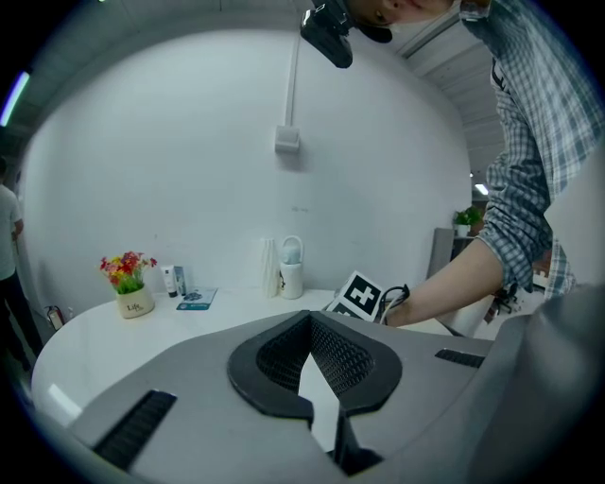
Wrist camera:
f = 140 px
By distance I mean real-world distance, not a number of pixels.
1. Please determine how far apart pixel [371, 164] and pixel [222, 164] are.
approx. 636 millimeters
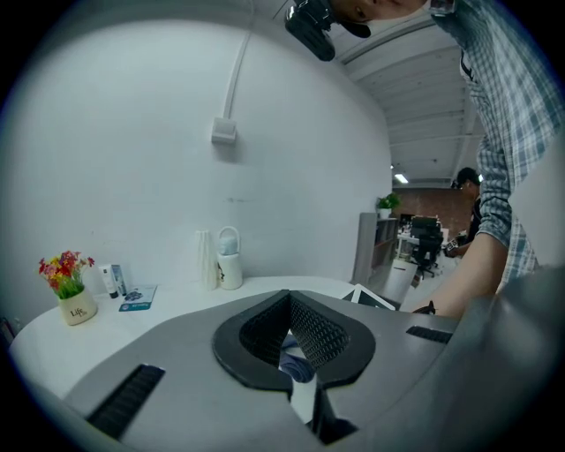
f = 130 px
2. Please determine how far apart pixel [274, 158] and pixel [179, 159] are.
approx. 387 millimeters
